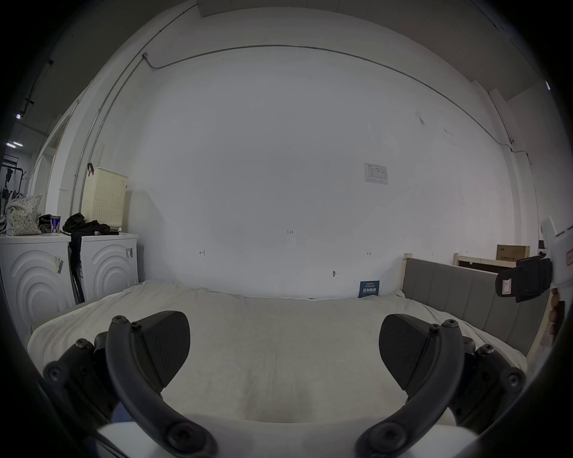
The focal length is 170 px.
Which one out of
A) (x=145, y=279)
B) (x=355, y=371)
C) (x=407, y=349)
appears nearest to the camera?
(x=407, y=349)

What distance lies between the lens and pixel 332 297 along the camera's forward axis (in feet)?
3.880

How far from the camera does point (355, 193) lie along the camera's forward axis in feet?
3.945

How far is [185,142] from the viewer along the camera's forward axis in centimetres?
116.5

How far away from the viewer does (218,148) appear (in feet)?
3.851

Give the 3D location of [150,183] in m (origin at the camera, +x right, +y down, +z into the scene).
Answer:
(-1.204, -0.412, 1.154)

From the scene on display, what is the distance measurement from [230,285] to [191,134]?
128.9 cm

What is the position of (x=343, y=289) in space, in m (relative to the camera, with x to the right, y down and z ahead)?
(0.428, 0.445, 1.187)

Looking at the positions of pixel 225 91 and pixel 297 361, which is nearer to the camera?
pixel 297 361

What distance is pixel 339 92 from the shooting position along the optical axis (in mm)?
1212

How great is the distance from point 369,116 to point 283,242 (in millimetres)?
1372

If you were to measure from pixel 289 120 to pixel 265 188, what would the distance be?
61.6 centimetres

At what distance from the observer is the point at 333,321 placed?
2.559ft

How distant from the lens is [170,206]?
45.61 inches

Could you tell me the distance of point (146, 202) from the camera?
1.153 m

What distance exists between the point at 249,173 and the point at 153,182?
889 mm

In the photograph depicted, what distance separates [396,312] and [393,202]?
0.851 m

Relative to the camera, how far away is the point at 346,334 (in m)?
0.645

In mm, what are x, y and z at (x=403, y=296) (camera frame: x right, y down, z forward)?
(877, 505, 1027)

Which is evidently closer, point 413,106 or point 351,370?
point 351,370

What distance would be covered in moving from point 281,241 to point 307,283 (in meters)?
0.354

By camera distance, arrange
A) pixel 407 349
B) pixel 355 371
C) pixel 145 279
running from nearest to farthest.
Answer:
1. pixel 407 349
2. pixel 355 371
3. pixel 145 279

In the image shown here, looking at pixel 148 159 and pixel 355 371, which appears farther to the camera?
pixel 148 159
